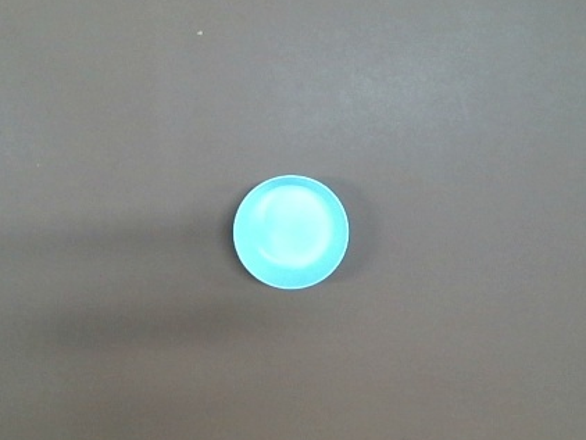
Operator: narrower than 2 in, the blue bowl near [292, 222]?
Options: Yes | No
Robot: No
